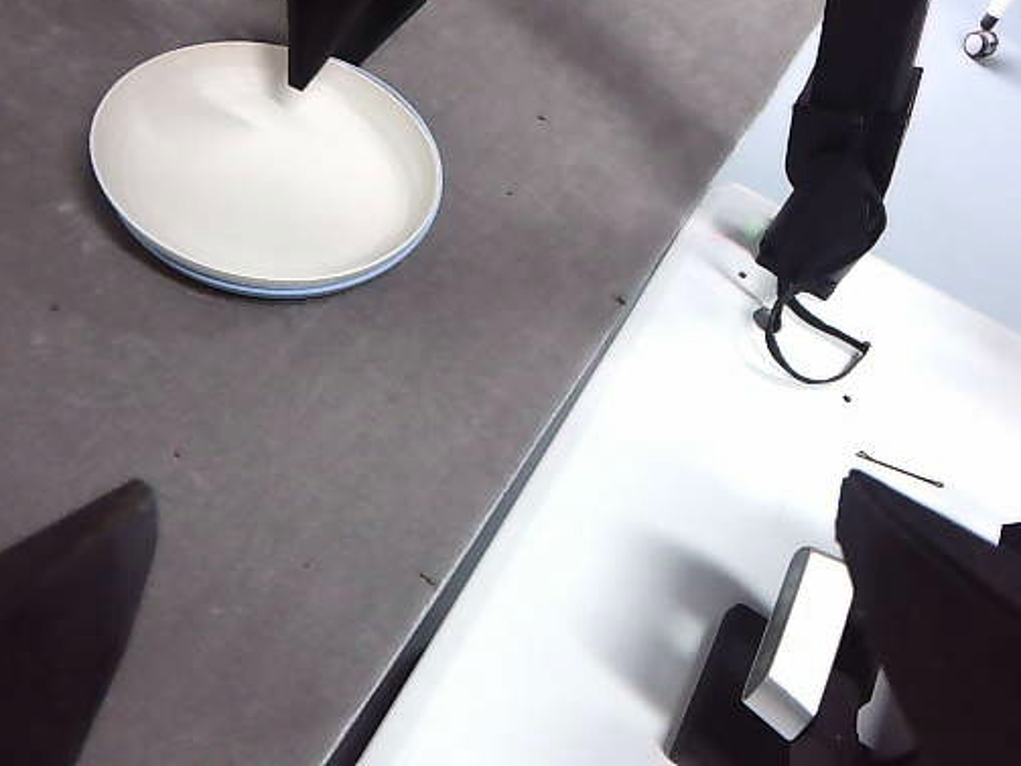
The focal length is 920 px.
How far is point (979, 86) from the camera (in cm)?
212.3
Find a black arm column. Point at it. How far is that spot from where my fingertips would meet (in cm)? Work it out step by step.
Where the fingertips would meet: at (507, 500), depth ≈ 12.3 cm
Black arm column: at (861, 57), depth ≈ 50.3 cm
Ahead = object depth - fingertip depth = 50.3 - 12.3 = 38.0 cm
Right of the fingertips ≈ 19.5 cm
Down from the fingertips ≈ -15.0 cm
Straight-line distance = √(ahead² + right² + down²) = √(38.0² + 19.5² + (-15.0)²) = 45.3 cm
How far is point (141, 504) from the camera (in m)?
0.119
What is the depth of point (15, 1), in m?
0.621
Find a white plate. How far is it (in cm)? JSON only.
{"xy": [252, 179], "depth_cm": 57.1}
